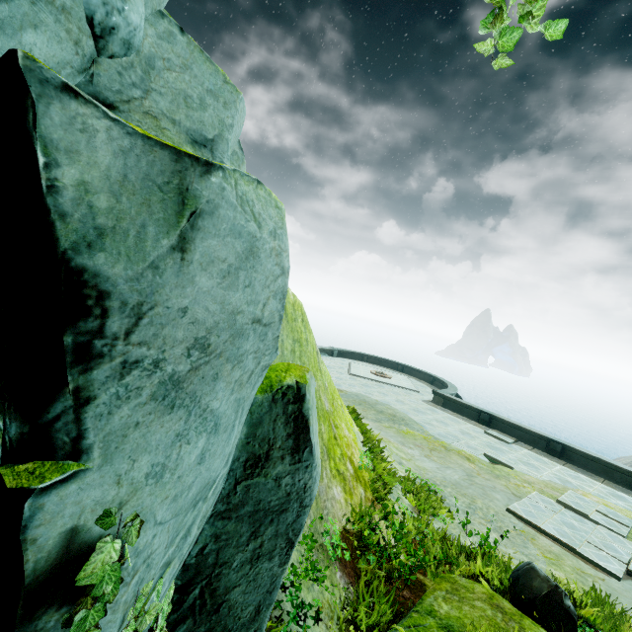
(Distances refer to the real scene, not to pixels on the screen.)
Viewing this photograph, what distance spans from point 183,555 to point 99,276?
218 centimetres

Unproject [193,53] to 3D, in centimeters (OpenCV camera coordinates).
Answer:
(-99, -212, 256)

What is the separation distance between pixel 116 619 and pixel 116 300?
1.83 meters

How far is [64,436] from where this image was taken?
1.55m

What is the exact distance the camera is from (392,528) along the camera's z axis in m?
5.15

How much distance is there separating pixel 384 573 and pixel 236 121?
21.0 ft

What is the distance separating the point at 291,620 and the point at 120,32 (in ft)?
18.7

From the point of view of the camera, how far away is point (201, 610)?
288 cm

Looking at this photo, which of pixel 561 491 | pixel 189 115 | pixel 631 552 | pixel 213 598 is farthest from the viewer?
pixel 561 491

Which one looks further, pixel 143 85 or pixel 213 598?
pixel 213 598

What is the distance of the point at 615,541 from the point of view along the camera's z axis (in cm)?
843

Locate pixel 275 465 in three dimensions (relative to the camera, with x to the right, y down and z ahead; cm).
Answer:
(-41, 151, 318)

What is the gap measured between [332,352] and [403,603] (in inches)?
1077

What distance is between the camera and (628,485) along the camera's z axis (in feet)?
47.8

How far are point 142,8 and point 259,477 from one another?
384cm

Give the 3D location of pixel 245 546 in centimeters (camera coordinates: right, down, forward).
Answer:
(-68, 222, 304)

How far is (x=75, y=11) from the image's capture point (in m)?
1.76

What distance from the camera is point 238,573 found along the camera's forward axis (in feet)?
9.93

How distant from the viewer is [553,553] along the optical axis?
24.7 ft

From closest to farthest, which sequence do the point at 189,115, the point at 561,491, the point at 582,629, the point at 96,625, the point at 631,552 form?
the point at 96,625 < the point at 189,115 < the point at 582,629 < the point at 631,552 < the point at 561,491

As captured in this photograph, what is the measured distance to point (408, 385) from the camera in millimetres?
25938

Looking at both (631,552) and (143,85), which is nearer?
(143,85)

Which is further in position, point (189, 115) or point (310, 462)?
point (310, 462)
